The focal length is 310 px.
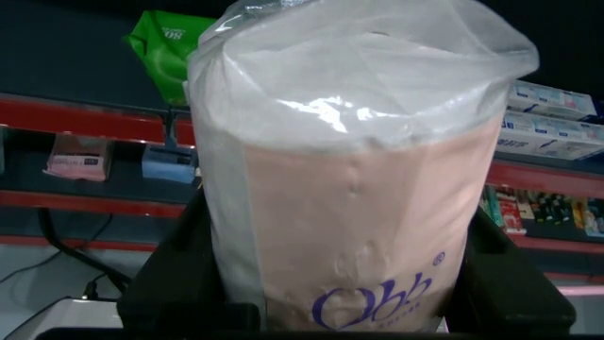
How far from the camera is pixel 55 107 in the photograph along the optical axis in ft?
1.17

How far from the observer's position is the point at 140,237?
1.01 m

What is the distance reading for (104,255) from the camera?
3.474 ft

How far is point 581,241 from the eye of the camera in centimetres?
92.6

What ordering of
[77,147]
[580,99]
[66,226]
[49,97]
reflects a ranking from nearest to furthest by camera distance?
[49,97] < [580,99] < [77,147] < [66,226]

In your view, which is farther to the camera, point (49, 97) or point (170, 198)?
point (170, 198)

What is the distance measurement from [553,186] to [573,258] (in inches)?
30.46

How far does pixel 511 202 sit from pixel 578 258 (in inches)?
14.69

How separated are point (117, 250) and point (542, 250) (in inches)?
56.15

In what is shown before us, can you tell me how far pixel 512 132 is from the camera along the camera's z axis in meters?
0.42

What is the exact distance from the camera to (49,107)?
0.36 m

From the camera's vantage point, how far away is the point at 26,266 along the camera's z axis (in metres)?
1.04

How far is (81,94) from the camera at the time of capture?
362mm

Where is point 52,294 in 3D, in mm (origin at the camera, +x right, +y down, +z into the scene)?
(-829, 413, 1031)

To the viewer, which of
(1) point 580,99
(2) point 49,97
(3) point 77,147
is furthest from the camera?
(3) point 77,147

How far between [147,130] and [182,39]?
0.14 metres

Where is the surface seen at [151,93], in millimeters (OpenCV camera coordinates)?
(-184, -95, 381)

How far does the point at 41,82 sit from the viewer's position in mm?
360

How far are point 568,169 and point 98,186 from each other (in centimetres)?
90.2

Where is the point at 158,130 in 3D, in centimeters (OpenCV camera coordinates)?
(-17.6, -4.9, 38.2)

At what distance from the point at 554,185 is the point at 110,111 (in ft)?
2.13

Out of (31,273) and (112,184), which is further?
(31,273)

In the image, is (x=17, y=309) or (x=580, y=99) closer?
(x=580, y=99)
